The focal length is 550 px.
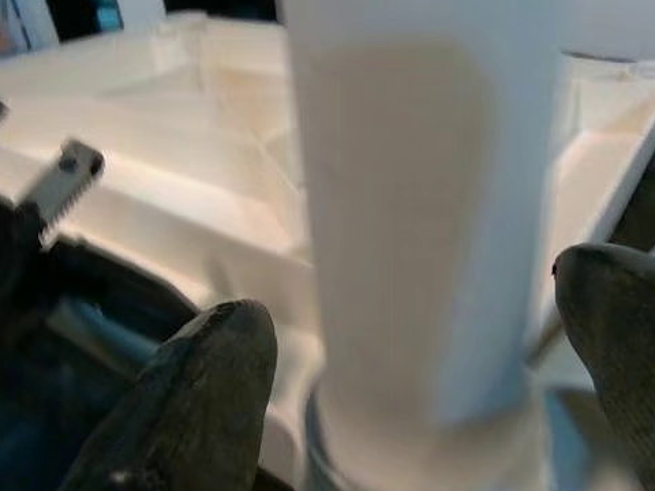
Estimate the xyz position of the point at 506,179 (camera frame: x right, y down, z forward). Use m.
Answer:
(0.022, -0.008, 0.067)

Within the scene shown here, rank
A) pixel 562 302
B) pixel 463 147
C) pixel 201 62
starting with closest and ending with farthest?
pixel 463 147
pixel 562 302
pixel 201 62

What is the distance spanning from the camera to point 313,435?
0.10 metres

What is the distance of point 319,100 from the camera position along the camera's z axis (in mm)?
65

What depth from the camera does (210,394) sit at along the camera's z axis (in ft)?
0.24

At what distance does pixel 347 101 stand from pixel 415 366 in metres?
0.04

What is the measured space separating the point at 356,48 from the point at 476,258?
3.1 centimetres

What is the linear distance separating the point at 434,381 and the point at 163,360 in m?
0.04

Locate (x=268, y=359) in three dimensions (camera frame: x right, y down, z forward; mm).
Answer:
(-9, 18, 91)

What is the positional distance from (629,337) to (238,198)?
242 millimetres

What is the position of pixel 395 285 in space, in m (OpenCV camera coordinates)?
(0.009, 0.005, 0.074)

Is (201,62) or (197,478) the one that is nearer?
(197,478)

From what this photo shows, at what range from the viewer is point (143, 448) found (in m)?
0.06

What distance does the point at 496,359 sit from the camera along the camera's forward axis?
3.26 inches

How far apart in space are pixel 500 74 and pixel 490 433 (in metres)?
0.06

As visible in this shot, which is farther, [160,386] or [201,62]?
[201,62]

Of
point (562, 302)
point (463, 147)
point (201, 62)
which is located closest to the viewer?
point (463, 147)

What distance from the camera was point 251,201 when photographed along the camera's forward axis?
0.29 meters

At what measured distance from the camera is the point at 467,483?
9.0 centimetres

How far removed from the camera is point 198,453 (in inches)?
2.64

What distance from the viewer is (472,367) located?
81 millimetres

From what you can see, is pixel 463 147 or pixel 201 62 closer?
pixel 463 147

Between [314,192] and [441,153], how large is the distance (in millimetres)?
18
